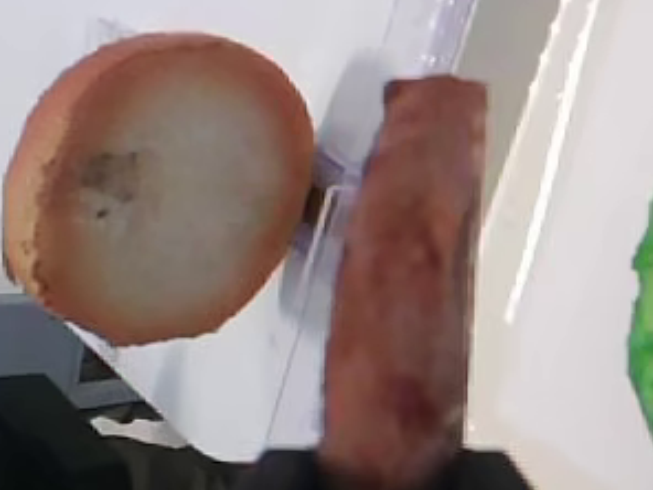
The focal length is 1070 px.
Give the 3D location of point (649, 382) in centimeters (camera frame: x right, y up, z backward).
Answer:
(7.0, -3.0, -23.0)

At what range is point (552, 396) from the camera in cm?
28.3

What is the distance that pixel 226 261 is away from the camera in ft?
1.07

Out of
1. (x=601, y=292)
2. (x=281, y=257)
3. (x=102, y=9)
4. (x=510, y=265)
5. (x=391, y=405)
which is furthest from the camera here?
(x=102, y=9)

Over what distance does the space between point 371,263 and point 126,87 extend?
18.8 cm

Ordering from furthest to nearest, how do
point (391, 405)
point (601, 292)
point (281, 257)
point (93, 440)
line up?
point (93, 440) → point (281, 257) → point (601, 292) → point (391, 405)

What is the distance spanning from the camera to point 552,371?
11.15 inches

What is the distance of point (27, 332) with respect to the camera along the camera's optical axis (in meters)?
1.03

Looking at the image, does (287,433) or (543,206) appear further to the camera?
(287,433)

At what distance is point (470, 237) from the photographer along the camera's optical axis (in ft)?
0.38

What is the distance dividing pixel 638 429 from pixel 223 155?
137 millimetres

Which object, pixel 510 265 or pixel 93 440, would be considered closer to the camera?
pixel 510 265

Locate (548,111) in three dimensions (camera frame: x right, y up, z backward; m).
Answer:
(0.058, 0.035, -0.283)

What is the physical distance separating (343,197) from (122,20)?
145 mm

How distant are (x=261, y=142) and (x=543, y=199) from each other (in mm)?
85

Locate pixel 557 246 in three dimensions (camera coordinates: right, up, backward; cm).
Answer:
(6.1, 0.0, -28.2)

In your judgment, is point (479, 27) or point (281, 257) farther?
point (281, 257)

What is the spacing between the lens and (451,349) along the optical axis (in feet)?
0.36

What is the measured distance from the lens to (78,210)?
0.947ft

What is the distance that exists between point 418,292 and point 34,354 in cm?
97.8

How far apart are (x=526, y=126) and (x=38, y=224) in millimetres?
130

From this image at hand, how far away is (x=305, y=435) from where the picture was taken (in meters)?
0.34

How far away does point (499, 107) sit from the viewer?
0.28m
